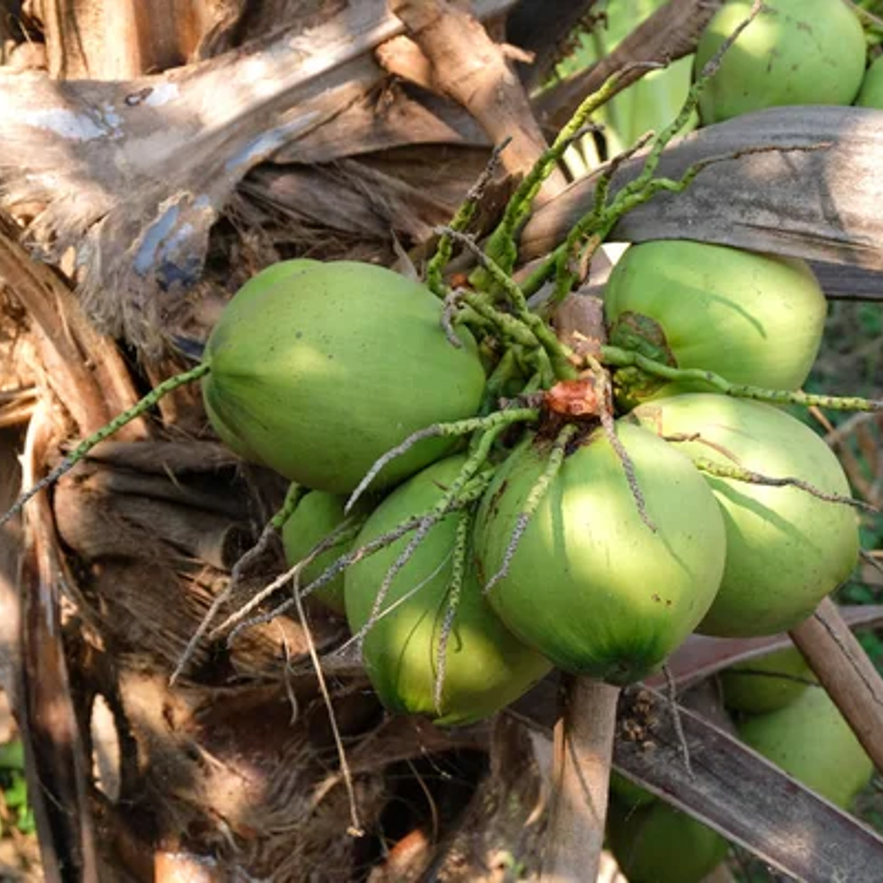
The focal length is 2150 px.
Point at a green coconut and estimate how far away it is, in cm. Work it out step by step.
Position in the image: (336, 374)
Edges: (210, 367), (484, 380)
Apparent size = sqrt((484 - 210)^2 + (380 - 367)^2) = 274 px
Physical size ≈ 17.8 cm
Depth = focal length * physical size / apparent size = 2150 * 17.8 / 274 = 139.7 cm
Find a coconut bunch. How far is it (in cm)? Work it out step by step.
Position in the image: (541, 451)
Edges: (217, 431), (839, 464)
Apparent size = sqrt((839 - 217)^2 + (464 - 431)^2) = 623 px
Physical size ≈ 40.6 cm
Depth = focal length * physical size / apparent size = 2150 * 40.6 / 623 = 140.1 cm
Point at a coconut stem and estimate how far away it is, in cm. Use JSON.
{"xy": [775, 396], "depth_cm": 141.9}
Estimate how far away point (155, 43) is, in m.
1.887
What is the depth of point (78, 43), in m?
1.897
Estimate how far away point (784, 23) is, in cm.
180.0
